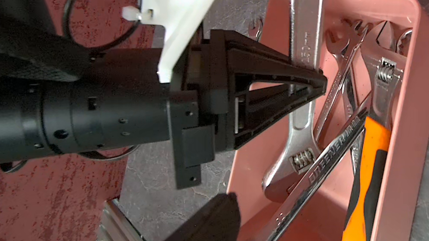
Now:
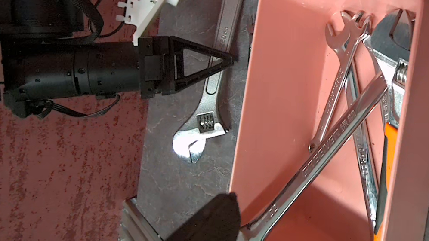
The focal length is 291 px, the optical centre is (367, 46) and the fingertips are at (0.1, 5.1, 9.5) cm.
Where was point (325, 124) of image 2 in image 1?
[321, 124]
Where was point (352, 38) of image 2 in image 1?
[351, 44]
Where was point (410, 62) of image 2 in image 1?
[406, 69]
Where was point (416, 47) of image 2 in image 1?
[412, 55]
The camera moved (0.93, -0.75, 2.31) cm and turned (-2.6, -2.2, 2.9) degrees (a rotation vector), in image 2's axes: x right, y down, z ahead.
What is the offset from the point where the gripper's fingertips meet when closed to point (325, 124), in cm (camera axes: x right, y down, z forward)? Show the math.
In image 1: (321, 124)
Lens distortion: small
With the camera's turn undone = (321, 124) rotated by (2.6, 2.2, -2.9) degrees = (336, 112)
Parallax in y = 112 - 124 = -12 px
Pixels from centre = 112 - 46 = 66 px
Depth = (focal length * move down - pixels from centre * move ahead) / parallax = (291 * (-0.75) - 66 * 2.31) / (-12) = (-218.25 - 152.46) / (-12) = -370.71 / (-12) = 30.9 cm
Right of the camera ~ -4.4 cm
Down from the camera ~ 7.7 cm
Offset = (right, down, depth) - fingertips = (-4.4, 7.7, 30.9) - (0.1, 5.1, 9.5) = (-4.5, 2.6, 21.4) cm
Between the fingers? no
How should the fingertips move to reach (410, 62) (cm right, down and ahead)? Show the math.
In image 1: (406, 69)
Lens distortion: small
With the camera's turn undone = (406, 69) rotated by (2.6, 2.2, -2.9) degrees = (418, 54)
Parallax in x = 418 - 410 = 8 px, too small to triangulate
Estimated depth ~ 16.7 cm
Right of the camera = (x - centre x) * depth / focal length = (410 - 367) * 16.7 / 291 = 2.5 cm
Down from the camera = (y - centre y) * depth / focal length = (62 - 46) * 16.7 / 291 = 0.9 cm
Offset = (right, down, depth) - fingertips = (2.5, 0.9, 16.7) - (0.1, 5.1, 9.5) = (2.4, -4.2, 7.2) cm
Between the fingers? no
